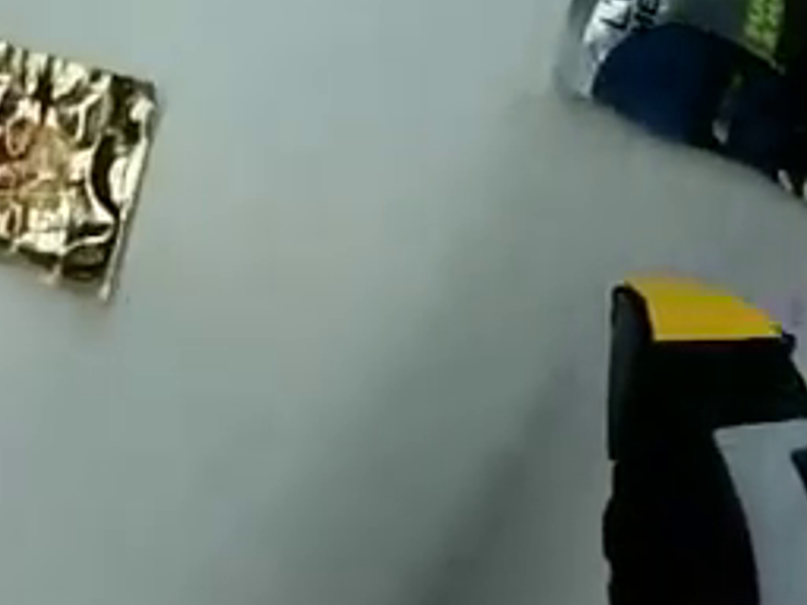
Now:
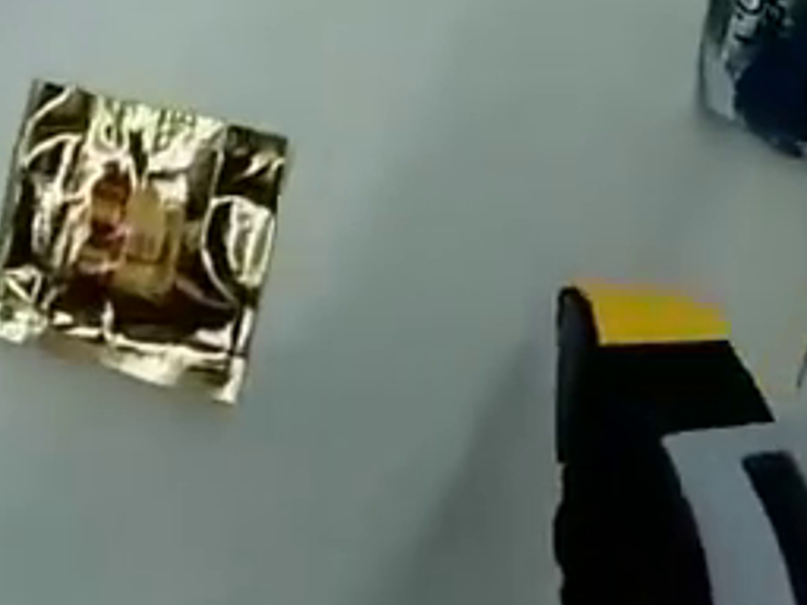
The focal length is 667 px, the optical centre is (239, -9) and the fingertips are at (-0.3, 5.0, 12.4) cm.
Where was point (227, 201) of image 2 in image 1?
[110, 136]
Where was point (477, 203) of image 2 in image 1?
[326, 157]
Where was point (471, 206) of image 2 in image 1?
[319, 159]
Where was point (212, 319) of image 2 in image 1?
[94, 229]
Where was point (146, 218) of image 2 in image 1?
[48, 147]
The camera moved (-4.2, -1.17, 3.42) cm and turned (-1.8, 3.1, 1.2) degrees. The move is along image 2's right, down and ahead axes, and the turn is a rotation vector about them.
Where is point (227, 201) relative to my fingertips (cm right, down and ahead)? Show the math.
Match in image 1: (110, 136)
Lens distortion: small
Without the rotation = (110, 136) rotated by (1.8, -3.1, -1.2) degrees = (76, 119)
Disparity in x = 76 - 227 = -151 px
Pixels from centre = 76 - 239 = -163 px
Depth = (focal length * move right - pixels from centre * move ahead) / disparity = (667 * (-4.2) - (-163) * 3.42) / (-151) = (-2801.4 - (-557.46)) / (-151) = -2243.94 / (-151) = 14.9 cm
Right of the camera = (x - centre x) * depth / focal length = (227 - 239) * 14.9 / 667 = -0.3 cm
Down from the camera = (y - centre y) * depth / focal length = (201 - (-9)) * 14.9 / 667 = 4.7 cm
Offset = (right, down, depth) - fingertips = (-0.3, 4.7, 14.9) - (-0.3, 5.0, 12.4) = (0.0, -0.3, 2.5) cm
If I closed now, would that point be between the fingertips? no
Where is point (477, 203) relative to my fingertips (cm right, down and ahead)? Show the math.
Match in image 1: (326, 157)
Lens distortion: too large to triangulate
Depth by eye: about 14.4 cm
Right of the camera: about 5.6 cm
Down from the camera: about 5.0 cm
Offset = (right, down, depth) - fingertips = (5.6, 5.0, 14.4) - (-0.3, 5.0, 12.4) = (5.9, 0.0, 2.0) cm
If I closed now, would that point be between the fingertips? no
